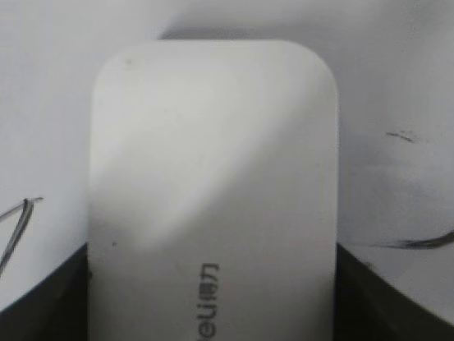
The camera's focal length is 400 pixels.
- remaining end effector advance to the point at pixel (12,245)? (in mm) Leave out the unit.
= 30
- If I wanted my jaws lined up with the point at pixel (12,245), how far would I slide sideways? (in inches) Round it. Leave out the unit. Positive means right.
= -3
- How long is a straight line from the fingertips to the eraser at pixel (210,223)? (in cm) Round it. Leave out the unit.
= 3
